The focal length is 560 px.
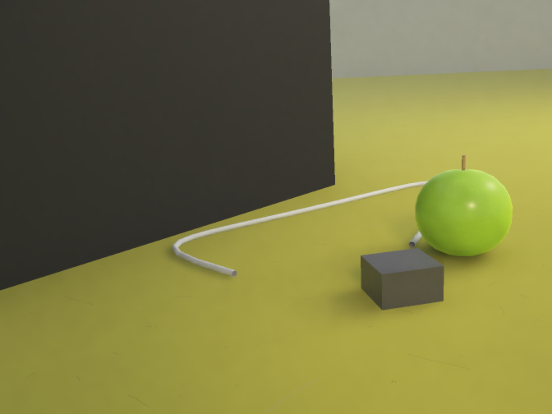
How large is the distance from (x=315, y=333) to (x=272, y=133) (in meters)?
0.287

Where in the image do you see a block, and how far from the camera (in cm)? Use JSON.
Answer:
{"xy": [402, 278], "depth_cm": 30.7}

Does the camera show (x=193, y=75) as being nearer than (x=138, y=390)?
No

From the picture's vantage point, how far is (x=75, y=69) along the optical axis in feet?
1.271

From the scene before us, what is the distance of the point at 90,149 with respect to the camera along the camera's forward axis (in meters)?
0.404

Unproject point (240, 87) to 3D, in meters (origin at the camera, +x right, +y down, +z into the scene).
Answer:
(-0.032, -0.107, 0.501)

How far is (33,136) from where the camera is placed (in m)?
0.373

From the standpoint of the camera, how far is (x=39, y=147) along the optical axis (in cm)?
37.7

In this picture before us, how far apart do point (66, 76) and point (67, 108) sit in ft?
0.069

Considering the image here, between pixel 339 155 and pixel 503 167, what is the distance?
9.05 inches

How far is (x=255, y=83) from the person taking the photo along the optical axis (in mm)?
514

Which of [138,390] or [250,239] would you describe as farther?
[250,239]

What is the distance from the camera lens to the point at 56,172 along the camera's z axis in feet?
1.271

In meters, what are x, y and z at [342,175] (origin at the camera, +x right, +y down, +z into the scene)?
(0.080, -0.038, 0.670)

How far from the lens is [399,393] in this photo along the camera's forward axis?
23.2 cm

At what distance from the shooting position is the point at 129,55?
417mm

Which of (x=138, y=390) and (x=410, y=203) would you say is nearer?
(x=138, y=390)

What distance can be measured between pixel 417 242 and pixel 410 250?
8.1 centimetres
